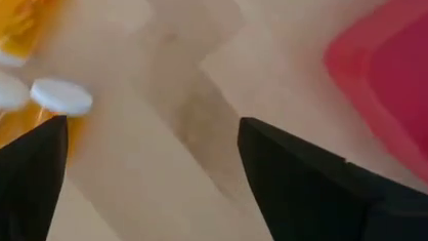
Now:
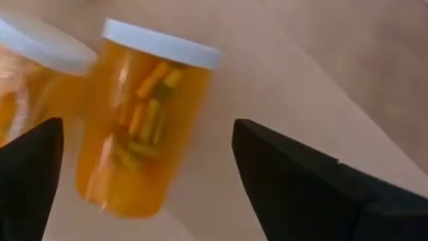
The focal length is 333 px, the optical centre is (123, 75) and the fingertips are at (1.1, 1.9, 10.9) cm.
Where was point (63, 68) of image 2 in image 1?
[8, 108]
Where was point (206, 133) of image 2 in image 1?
[91, 145]
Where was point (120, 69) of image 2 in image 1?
[39, 111]
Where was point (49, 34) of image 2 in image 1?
[3, 86]
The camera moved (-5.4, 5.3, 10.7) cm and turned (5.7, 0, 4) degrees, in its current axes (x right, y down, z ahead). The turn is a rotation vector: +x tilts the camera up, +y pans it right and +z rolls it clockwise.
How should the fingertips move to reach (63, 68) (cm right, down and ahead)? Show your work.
Match in image 1: (8, 108)
Lens distortion: small
Without the rotation = (8, 108) rotated by (-5.7, 0, -4) degrees = (10, 150)
Disparity in y = 150 − 68 = 82 px
Pixels from centre = 150 − 75 = 75 px
Depth = (focal length × move down − pixels from centre × move ahead) / disparity = (333 × 5.3 − 75 × 10.7) / 82 = (1764.9 − 802.5) / 82 = 962.4 / 82 = 11.7 cm
Right of the camera = (x − centre x) × depth / focal length = (63 − 123) × 11.7 / 333 = -2.1 cm
Down from the camera = (y − centre y) × depth / focal length = (68 − 75) × 11.7 / 333 = -0.2 cm
From the fingertips = (right, down, depth) − fingertips = (-2.1, -0.2, 11.7) − (1.1, 1.9, 10.9) = (-3.2, -2.1, 0.8) cm
Between the fingers? maybe
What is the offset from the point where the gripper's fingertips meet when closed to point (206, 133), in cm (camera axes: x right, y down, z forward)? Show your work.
Match in image 1: (91, 145)
Lens distortion: small
Without the rotation = (91, 145) rotated by (-5.7, 0, -4) degrees = (96, 183)
Disparity in x = 96 − 206 = -110 px
Pixels from centre = 96 − 123 = -27 px
Depth = (focal length × move right − pixels from centre × move ahead) / disparity = (333 × (-5.4) − (-27) × 10.7) / (-110) = (-1798.2 − (-288.9)) / (-110) = -1509.3 / (-110) = 13.7 cm
Right of the camera = (x − centre x) × depth / focal length = (206 − 123) × 13.7 / 333 = 3.4 cm
Down from the camera = (y − centre y) × depth / focal length = (133 − 75) × 13.7 / 333 = 2.4 cm
From the fingertips = (right, down, depth) − fingertips = (3.4, 2.4, 13.7) − (1.1, 1.9, 10.9) = (2.3, 0.5, 2.8) cm
Between the fingers? no
